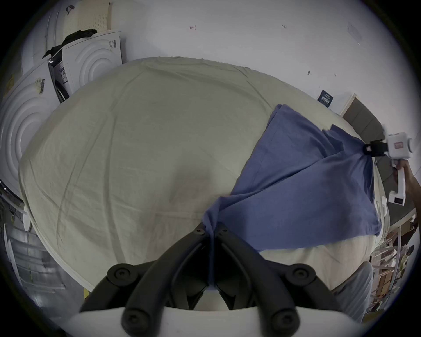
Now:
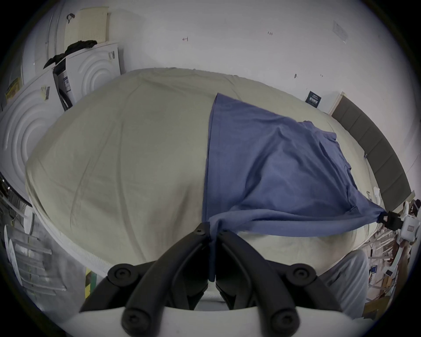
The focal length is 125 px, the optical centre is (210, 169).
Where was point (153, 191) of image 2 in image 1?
[152, 218]
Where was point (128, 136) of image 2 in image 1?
[120, 133]
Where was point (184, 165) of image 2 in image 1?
[196, 178]
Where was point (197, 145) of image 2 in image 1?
[212, 149]
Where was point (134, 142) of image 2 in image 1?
[128, 142]
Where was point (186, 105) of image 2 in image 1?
[196, 95]
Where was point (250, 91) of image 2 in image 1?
[265, 84]
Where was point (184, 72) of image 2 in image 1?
[192, 61]
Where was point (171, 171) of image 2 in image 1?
[177, 187]
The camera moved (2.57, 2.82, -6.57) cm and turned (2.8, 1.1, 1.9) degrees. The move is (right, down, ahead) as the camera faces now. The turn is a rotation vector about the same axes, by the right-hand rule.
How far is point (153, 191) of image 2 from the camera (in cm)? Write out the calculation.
Match in image 1: (152, 218)
Lens distortion: too large to triangulate
Estimated depth ≈ 18.6 cm
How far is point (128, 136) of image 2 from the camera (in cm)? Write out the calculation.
Match in image 1: (120, 133)
Lens distortion: too large to triangulate
Estimated depth ≈ 24.9 cm
